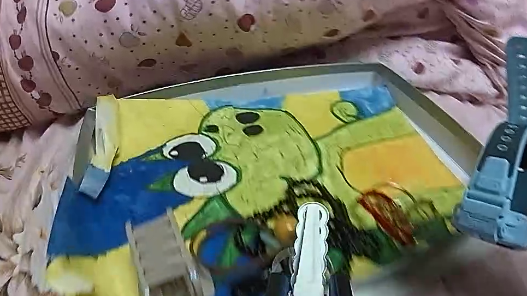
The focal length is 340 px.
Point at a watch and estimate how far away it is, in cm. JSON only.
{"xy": [502, 179], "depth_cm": 13.4}
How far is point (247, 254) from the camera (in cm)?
22.4
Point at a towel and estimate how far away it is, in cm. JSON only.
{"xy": [247, 134], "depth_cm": 31.7}
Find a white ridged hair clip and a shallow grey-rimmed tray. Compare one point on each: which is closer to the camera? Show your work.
White ridged hair clip: pixel (311, 260), depth ≈ 12.6 cm
Shallow grey-rimmed tray: pixel (433, 114), depth ≈ 34.0 cm
Compare the depths: 12.6 < 34.0
Answer: white ridged hair clip
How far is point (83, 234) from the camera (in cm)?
18.9
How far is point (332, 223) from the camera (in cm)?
24.7
